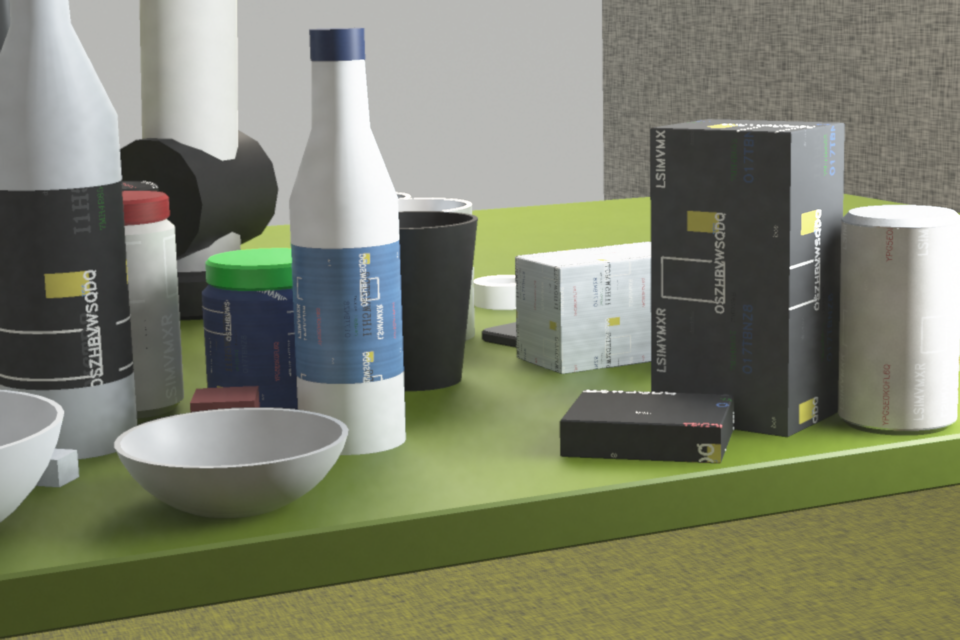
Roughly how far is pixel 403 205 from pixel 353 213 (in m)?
0.37

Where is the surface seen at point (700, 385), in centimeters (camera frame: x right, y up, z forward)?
(12.7, -3.8, 97.5)

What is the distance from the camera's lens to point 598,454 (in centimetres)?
91.3

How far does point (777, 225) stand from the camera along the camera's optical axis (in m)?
0.93

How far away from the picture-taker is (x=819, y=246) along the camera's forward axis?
956 millimetres

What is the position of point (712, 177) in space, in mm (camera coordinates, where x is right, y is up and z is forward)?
(130, 80, 947)

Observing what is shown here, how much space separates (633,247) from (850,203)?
841 mm

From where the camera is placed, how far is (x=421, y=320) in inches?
41.94

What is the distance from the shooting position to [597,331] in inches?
44.24

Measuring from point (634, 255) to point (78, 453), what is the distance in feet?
1.33

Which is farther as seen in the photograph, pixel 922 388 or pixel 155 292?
pixel 155 292

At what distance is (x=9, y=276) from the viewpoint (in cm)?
92.1

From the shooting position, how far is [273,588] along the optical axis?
2.626 ft

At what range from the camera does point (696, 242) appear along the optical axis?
0.96 metres

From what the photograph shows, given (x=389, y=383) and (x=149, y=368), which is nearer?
(x=389, y=383)

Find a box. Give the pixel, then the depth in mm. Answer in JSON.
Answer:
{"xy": [648, 426], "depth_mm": 903}

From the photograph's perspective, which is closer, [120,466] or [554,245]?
[120,466]

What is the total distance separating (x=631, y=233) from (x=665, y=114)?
4.36 m
